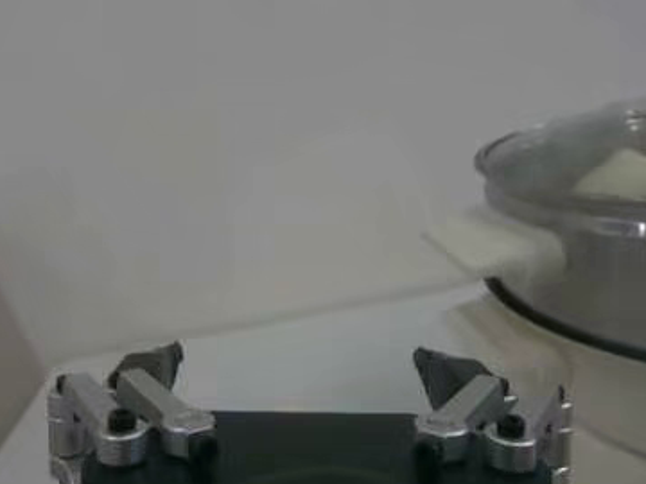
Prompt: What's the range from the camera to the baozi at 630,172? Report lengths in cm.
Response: 39.2

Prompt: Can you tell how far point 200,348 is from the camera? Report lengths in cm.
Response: 67.4

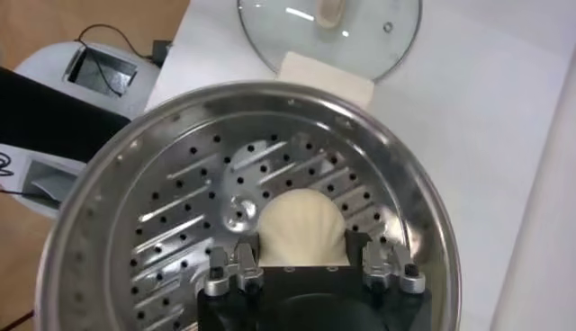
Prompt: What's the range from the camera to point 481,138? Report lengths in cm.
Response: 45.8

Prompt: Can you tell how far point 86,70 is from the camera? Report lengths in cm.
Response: 94.9

